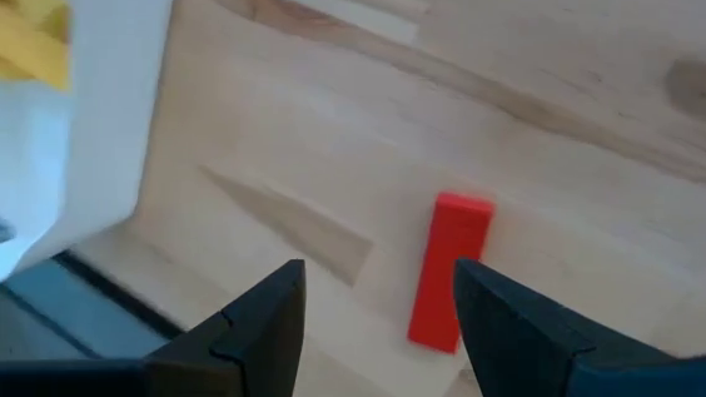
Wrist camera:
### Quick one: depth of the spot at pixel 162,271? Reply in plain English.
Depth: 28 centimetres.

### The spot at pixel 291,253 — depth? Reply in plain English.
Estimated at 23 centimetres.

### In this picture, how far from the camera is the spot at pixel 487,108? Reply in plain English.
I'd estimate 17 centimetres.

